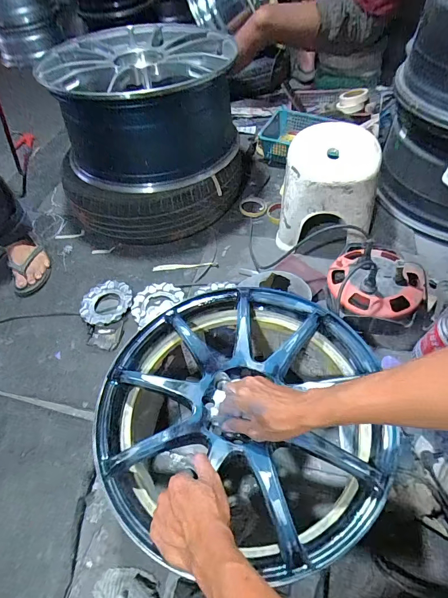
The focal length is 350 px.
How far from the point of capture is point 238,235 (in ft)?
3.344

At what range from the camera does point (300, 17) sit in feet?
3.502

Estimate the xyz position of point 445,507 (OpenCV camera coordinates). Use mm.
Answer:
(365, 343, 582)

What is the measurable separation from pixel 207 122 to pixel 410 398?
78.5cm

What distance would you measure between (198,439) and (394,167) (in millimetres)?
882

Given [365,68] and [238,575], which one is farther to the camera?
[365,68]

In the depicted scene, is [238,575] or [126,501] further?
[126,501]

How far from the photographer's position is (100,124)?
2.647ft

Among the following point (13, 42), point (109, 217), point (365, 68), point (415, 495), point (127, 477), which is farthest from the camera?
point (13, 42)

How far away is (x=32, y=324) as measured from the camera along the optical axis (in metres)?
0.881

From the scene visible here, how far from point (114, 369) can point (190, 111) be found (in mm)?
620

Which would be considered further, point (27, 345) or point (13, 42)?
point (13, 42)

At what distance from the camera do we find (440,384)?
343 millimetres

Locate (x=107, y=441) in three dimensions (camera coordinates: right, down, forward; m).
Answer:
(-0.169, 0.206, 0.512)

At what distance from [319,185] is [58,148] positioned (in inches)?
44.09

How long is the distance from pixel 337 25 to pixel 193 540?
1.399m

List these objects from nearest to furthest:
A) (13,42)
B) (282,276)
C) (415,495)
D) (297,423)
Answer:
(297,423) < (415,495) < (282,276) < (13,42)

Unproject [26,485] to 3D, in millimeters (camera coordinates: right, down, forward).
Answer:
(-367, 347, 657)

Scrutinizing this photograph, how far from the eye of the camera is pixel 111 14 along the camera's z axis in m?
1.768

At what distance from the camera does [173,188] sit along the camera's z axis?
36.20 inches

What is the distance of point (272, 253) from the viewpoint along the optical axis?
0.967 m

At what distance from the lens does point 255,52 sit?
1183mm

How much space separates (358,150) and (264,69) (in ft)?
2.206
